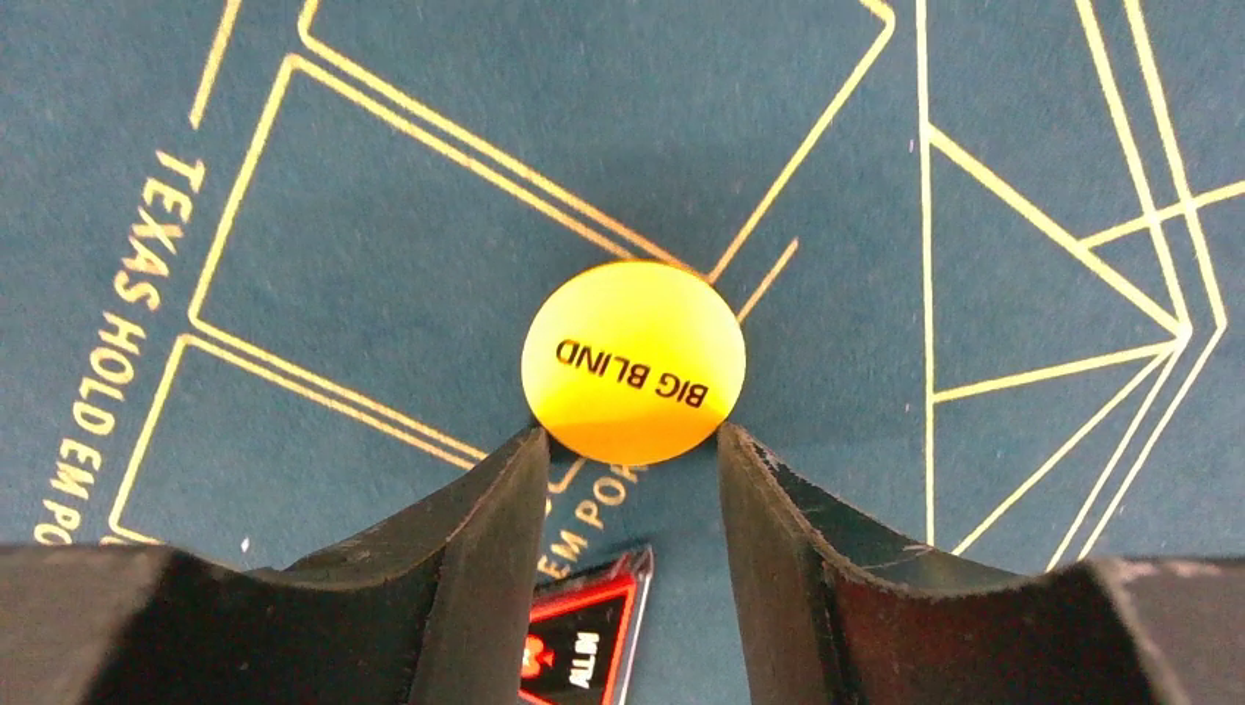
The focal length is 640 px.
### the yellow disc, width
4.7 centimeters.

